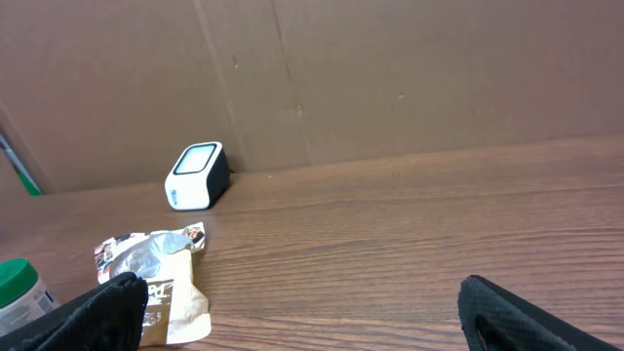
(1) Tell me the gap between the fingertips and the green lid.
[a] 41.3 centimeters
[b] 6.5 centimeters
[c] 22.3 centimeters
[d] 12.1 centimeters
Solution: [a]
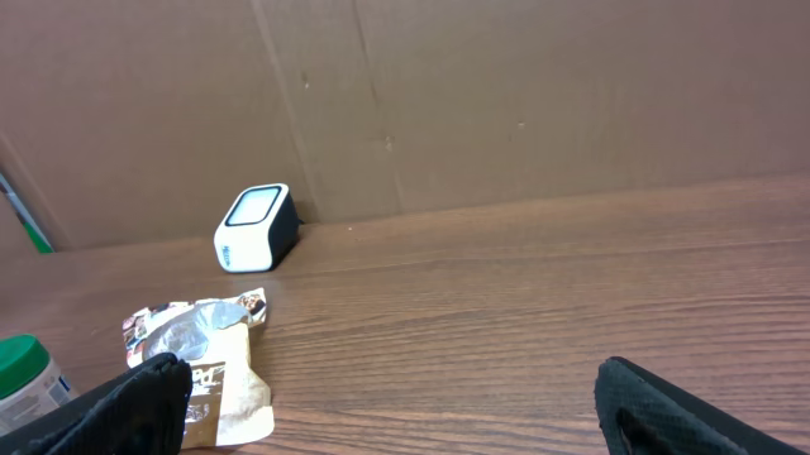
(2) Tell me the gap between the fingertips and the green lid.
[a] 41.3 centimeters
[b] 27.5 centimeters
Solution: [a]
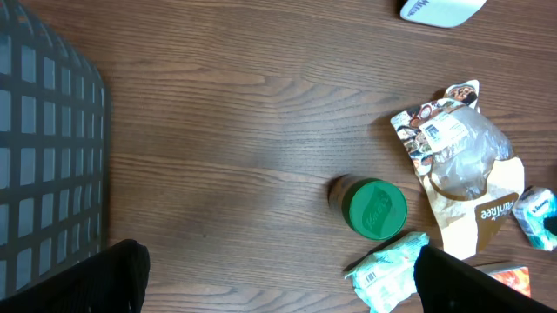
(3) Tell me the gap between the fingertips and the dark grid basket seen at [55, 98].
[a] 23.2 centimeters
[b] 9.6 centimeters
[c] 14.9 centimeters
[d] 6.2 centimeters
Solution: [a]
